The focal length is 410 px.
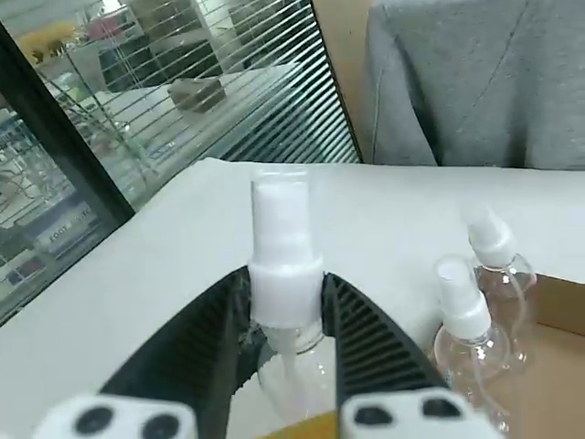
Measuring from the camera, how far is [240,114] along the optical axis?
0.909 meters

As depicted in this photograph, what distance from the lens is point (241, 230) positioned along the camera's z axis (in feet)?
1.886

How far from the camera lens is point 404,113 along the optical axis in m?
0.540

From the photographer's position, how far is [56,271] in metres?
0.694

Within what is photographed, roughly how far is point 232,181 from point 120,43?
312 millimetres

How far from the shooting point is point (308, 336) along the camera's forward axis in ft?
0.437

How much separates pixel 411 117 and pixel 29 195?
58.2cm

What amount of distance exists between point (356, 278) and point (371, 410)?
0.355 m

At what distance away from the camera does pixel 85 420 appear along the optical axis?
0.069m

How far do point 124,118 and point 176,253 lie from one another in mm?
309

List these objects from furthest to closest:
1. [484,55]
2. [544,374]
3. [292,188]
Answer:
[484,55] > [544,374] > [292,188]

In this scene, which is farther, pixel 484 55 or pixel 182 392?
pixel 484 55

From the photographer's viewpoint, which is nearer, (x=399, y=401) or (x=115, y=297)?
(x=399, y=401)

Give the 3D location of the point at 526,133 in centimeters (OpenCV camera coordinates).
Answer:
(24.5, -9.3, 45.0)

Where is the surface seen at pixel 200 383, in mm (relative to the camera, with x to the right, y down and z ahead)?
(-21, 34, 86)

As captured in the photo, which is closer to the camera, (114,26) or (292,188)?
(292,188)

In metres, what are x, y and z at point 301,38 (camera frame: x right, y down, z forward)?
(0.001, -0.439, 1.004)

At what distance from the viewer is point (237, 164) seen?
75.4 centimetres

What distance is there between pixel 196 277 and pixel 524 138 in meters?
0.418

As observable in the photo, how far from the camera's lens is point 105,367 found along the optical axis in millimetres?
453

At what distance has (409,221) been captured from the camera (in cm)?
46.8

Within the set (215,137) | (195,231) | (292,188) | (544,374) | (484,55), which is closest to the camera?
(292,188)
